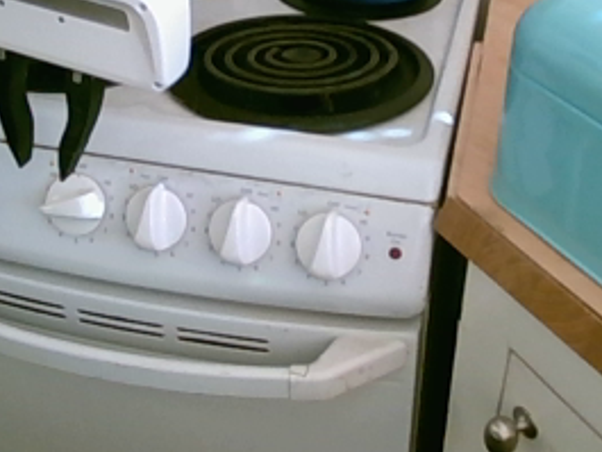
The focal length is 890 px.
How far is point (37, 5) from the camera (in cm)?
58.0
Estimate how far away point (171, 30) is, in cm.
55.9
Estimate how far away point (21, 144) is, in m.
0.650
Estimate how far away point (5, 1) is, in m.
0.586
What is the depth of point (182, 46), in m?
0.578
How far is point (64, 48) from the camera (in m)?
0.587
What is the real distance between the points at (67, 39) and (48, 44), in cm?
1.5
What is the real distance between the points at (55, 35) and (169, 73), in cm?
8.2
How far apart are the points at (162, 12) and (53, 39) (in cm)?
8.9
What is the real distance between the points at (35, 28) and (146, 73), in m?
0.083
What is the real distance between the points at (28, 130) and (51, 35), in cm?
10.1
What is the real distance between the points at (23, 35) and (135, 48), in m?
0.082
